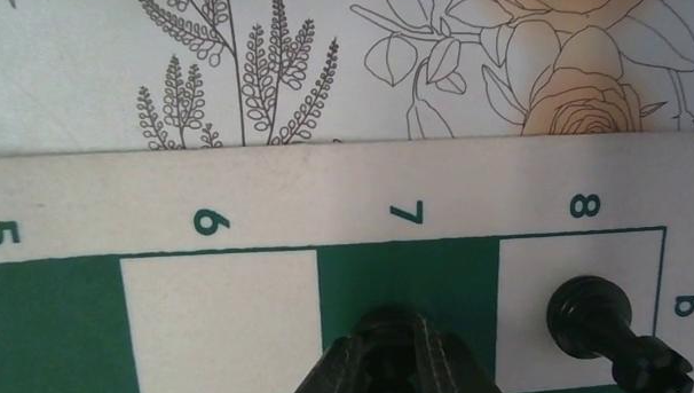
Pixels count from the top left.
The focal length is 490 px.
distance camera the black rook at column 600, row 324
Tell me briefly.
Somewhere near 9.0 centimeters.
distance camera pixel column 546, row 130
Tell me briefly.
Somewhere near 9.5 centimeters.
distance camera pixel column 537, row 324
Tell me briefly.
Somewhere near 10.3 centimeters.
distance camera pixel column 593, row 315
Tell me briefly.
Somewhere near 9.2 centimeters.
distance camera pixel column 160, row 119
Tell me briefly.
Somewhere near 9.3 centimeters.
